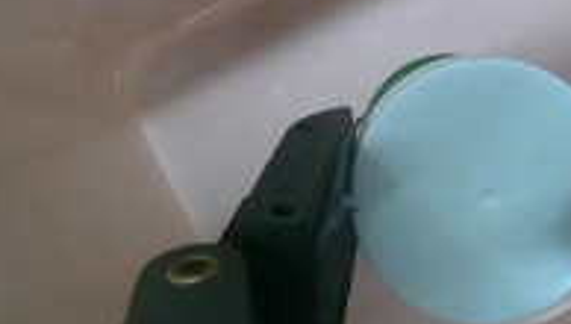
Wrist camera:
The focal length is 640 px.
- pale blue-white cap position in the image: <487, 189>
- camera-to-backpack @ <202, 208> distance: No backpack in view.
